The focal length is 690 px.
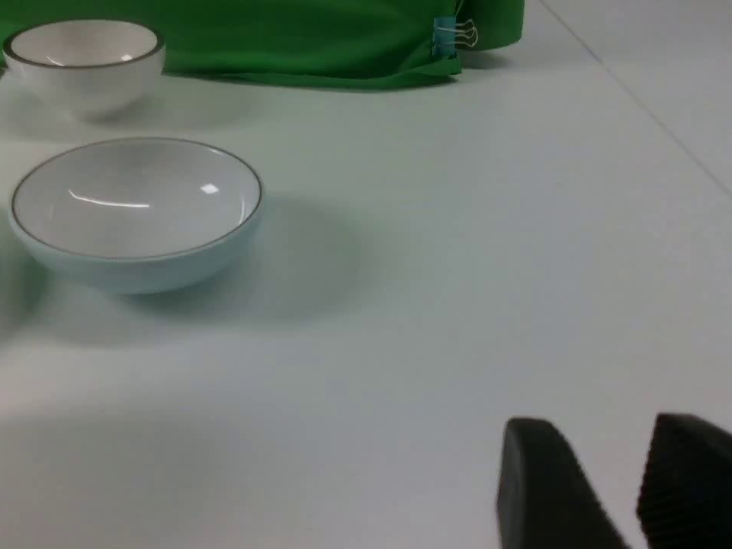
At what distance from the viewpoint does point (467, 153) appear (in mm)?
534

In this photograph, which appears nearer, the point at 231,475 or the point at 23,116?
the point at 231,475

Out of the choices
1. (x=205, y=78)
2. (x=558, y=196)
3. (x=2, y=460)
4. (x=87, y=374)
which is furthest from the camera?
(x=205, y=78)

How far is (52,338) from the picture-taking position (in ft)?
1.110

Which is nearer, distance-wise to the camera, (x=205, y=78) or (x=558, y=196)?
(x=558, y=196)

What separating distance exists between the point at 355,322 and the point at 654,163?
1.007 feet

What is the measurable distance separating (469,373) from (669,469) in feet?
0.775

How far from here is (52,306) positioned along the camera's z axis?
35.6cm

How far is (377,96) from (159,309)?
32.7 centimetres

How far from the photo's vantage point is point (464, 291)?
15.55 inches

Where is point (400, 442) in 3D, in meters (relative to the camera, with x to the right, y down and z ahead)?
(0.015, 0.074, 0.304)

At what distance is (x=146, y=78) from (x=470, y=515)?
1.286 ft

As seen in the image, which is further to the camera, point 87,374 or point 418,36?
point 418,36

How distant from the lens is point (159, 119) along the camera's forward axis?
544 millimetres

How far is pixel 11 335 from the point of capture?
33.7 cm

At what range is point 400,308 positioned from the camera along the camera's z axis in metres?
0.379

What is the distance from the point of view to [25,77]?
485mm

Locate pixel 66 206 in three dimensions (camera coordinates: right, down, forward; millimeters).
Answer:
(-185, -42, 427)

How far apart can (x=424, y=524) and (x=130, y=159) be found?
0.982 feet

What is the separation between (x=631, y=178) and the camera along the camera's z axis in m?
0.519

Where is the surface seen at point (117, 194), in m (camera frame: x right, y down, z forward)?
(-0.161, -0.052, 0.447)

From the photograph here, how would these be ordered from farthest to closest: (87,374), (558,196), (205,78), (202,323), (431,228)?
(205,78) > (558,196) > (431,228) > (202,323) > (87,374)

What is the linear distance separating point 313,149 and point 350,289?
0.559 feet
